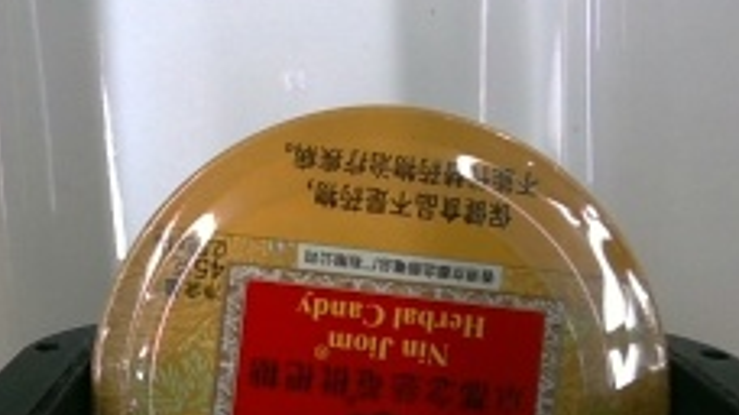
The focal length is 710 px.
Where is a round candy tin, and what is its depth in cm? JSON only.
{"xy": [380, 358], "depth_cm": 8.0}
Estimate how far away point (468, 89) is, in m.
0.18
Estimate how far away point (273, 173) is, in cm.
8.0
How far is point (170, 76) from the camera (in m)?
0.18
